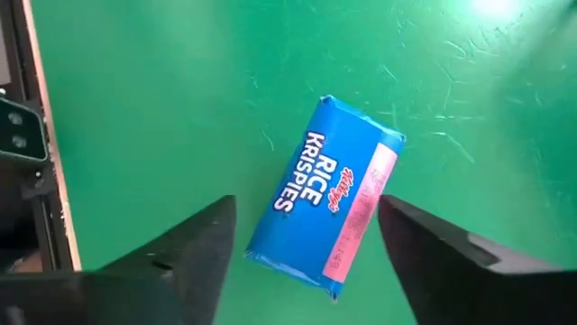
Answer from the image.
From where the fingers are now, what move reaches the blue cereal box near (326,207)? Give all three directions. Right: 0.4 centimeters, up: 0.2 centimeters, back: 0.0 centimeters.
